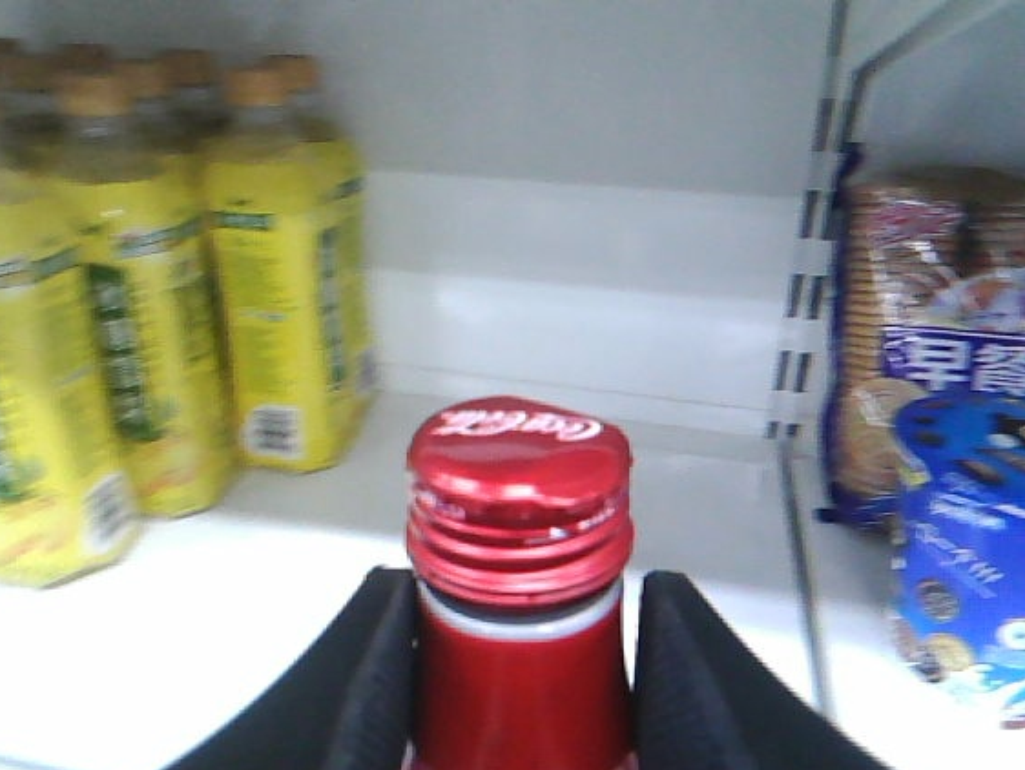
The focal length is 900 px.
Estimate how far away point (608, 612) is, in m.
0.099
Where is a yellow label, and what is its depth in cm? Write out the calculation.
Pixel: (50, 502)
Edge pixels: (15, 205), (56, 580)
Apparent size = √((56 − 15)² + (580 − 205)²) = 377 px
Physical size ≈ 16.4 cm
Distance from the camera = focal length × physical size / apparent size = 900 × 16.4 / 377 = 39.2 cm
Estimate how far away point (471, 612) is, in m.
0.095
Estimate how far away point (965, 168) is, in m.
0.448
